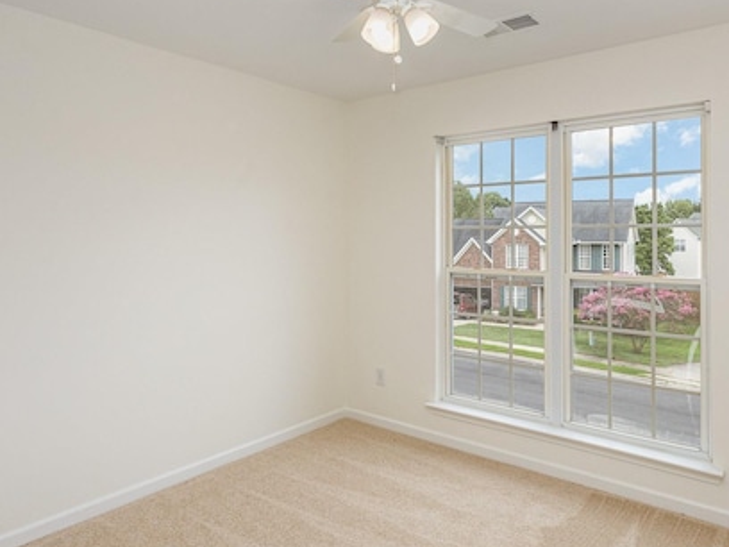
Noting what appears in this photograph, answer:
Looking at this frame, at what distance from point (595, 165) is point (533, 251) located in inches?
26.5

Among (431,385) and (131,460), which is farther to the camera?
(431,385)

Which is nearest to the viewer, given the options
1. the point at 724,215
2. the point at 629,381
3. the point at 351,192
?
the point at 724,215

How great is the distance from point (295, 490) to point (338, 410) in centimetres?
121

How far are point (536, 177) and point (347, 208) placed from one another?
161 centimetres

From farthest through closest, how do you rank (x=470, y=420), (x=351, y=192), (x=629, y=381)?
(x=351, y=192), (x=470, y=420), (x=629, y=381)

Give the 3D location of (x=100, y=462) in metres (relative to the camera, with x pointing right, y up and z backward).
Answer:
(-1.40, -1.00, -3.08)

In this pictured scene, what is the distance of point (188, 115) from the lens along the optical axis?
3323 mm

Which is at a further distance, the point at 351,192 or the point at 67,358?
the point at 351,192

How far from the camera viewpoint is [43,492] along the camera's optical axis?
2.87m

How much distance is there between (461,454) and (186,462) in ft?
5.75

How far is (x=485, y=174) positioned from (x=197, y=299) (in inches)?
81.6

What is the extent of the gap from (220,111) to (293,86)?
638 millimetres

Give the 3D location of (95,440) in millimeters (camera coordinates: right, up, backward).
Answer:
(-1417, -882, -3055)

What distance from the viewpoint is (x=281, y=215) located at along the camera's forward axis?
391cm

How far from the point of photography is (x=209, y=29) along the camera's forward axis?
282 cm

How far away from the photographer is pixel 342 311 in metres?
4.40

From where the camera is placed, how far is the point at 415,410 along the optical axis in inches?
156

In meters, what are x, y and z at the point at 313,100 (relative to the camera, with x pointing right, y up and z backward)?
(-0.38, 1.32, -4.06)

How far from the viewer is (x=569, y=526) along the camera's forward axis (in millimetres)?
2693

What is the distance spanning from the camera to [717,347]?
262 centimetres

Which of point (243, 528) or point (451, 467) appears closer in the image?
point (243, 528)

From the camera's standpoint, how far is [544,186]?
131 inches
